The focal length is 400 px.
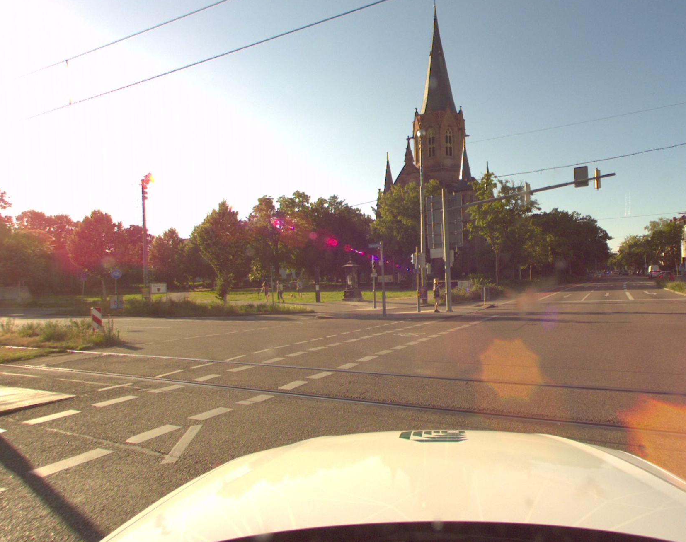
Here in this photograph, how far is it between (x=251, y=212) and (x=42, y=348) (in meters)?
69.2

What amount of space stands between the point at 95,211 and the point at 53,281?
209 ft

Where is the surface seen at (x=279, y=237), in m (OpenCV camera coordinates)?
(-10.62, -5.96, 77.61)

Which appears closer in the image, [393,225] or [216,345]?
[216,345]

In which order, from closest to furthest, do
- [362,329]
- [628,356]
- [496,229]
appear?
[628,356]
[362,329]
[496,229]

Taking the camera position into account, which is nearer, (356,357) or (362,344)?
(356,357)

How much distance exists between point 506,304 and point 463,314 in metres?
6.83

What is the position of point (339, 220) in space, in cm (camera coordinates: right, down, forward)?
(6, -821, 6829)

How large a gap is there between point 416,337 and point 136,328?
1268 centimetres

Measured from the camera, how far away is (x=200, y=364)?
8.72 meters

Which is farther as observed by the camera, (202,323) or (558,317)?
(202,323)

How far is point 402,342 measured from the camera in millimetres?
10193

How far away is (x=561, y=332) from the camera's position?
33.2 ft

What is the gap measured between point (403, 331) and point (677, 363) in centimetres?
777

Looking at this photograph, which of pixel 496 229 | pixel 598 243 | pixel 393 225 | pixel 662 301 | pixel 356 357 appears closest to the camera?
pixel 356 357

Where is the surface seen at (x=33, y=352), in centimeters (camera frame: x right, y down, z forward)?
(-738, 202, 1175)

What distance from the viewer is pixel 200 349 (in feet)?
35.3

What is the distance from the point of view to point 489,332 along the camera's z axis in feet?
35.8

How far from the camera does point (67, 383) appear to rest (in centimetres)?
795

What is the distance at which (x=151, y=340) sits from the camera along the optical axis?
13.2 m

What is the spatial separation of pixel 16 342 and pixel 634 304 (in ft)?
81.2

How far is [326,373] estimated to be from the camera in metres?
7.14

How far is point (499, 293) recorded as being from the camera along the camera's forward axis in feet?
118
